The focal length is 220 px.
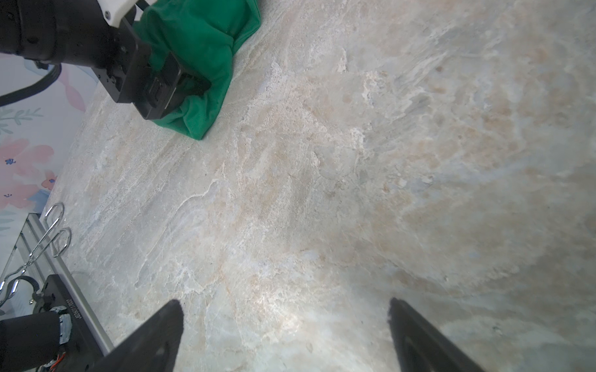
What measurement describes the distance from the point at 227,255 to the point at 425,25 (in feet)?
0.889

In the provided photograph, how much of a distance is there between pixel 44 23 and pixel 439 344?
11.16 inches

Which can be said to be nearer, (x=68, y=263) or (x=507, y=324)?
(x=507, y=324)

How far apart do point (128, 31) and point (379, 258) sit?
27.5 cm

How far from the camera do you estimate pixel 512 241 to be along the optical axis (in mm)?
144

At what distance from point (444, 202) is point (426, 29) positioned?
0.140 metres

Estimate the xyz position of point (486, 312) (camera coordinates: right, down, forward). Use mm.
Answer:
(118, 74, 142)

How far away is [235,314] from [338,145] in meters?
0.178

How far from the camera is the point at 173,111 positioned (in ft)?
0.810

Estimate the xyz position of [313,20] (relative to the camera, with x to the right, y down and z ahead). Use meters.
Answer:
(0.017, -0.172, 0.244)

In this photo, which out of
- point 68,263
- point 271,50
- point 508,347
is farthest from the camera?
point 68,263

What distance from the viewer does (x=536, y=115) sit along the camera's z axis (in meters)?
0.152

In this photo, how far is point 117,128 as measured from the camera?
371mm

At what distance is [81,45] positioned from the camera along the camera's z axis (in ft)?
0.566

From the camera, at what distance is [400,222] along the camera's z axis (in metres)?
0.171

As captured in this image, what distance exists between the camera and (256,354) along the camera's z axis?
0.632 ft

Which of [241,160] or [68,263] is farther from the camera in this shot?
[68,263]

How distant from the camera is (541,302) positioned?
0.134 m

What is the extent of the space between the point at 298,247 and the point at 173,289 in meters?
0.160

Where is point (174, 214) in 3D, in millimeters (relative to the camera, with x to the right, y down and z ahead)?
(-156, 34, 270)

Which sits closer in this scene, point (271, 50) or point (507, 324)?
point (507, 324)

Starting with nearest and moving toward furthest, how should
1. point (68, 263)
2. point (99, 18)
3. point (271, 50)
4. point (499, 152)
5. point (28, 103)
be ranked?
point (499, 152), point (99, 18), point (271, 50), point (68, 263), point (28, 103)

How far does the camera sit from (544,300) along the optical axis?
0.134m
